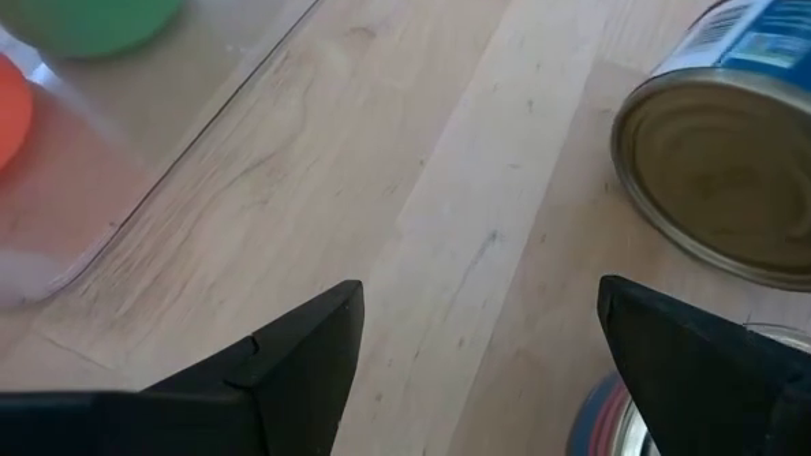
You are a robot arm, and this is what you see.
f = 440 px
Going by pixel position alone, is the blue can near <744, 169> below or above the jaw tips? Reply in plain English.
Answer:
In the photo, the blue can near <744, 169> is above the jaw tips.
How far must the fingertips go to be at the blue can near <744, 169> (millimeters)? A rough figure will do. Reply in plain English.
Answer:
The gap between the jaw tips and the blue can near <744, 169> is about 84mm.
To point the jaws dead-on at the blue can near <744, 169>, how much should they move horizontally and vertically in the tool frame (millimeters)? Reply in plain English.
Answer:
The sideways and vertical offset from the gripper's axis to the blue can near <744, 169> is 76mm right and 25mm up.
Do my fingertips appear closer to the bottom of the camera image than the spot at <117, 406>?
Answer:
No.
